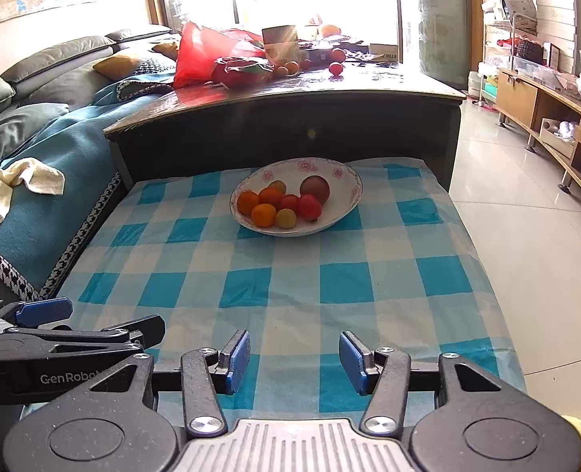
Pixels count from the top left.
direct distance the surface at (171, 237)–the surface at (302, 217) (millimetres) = 192
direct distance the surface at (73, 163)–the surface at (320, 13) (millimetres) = 2593
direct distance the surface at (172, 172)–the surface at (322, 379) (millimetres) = 456
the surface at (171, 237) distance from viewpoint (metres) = 0.408
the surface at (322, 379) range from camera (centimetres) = 22.6
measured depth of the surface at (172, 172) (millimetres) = 522
